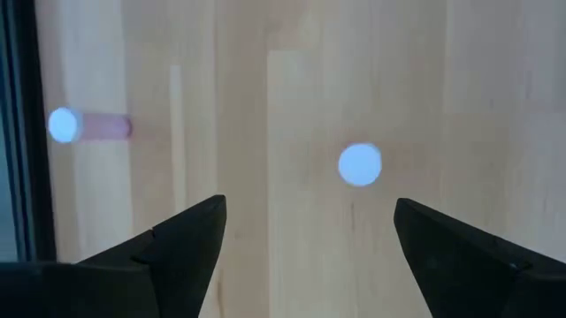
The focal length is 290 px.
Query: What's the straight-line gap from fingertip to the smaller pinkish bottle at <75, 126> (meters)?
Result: 0.209 meters.
